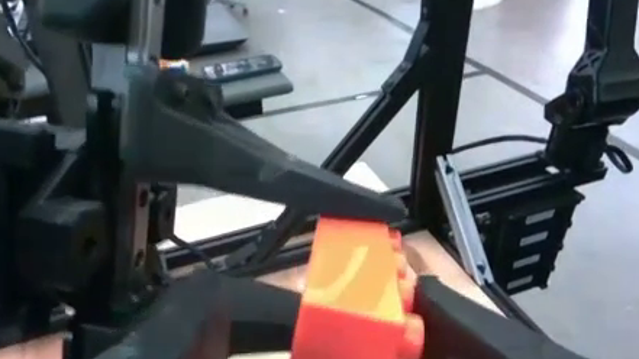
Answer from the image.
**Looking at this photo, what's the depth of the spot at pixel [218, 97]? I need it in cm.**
15.9 cm.

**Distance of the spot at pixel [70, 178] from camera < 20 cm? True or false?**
True.

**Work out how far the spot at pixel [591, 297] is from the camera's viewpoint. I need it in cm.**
160.5 cm.

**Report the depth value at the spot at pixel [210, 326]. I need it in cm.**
8.0 cm.

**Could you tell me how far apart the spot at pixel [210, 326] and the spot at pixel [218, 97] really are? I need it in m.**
0.097 m.

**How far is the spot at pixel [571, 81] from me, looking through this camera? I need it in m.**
0.650 m.

